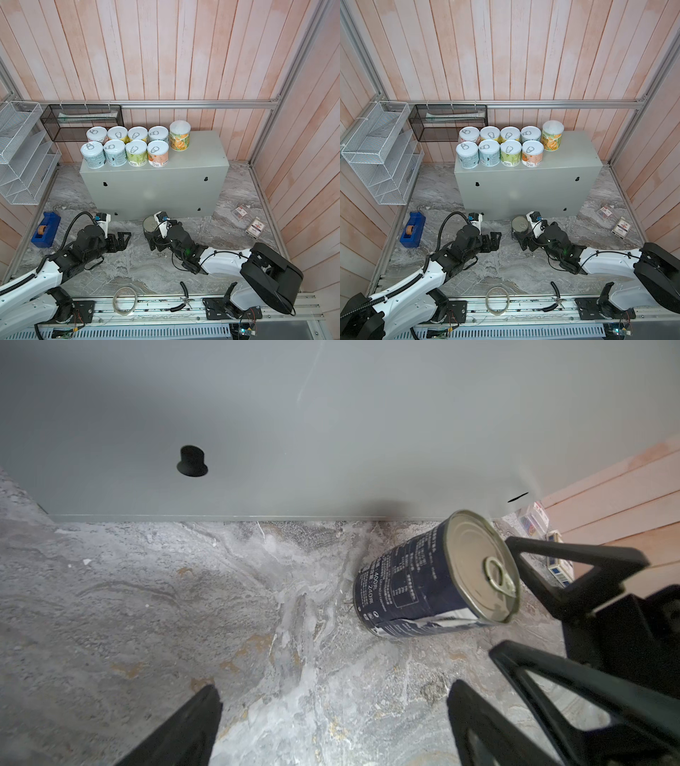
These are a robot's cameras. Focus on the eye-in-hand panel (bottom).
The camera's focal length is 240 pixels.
[request] How far ahead, along the approach direction, is the dark navy can at 423,580 from the gripper fingers in cm?
[reply] 7.5 centimeters
[request] If I want the fingers aimed exactly at the dark navy can at 423,580, how do I shift them without going forward in cm?
[reply] 6.2 centimeters to the right / 0.4 centimeters up
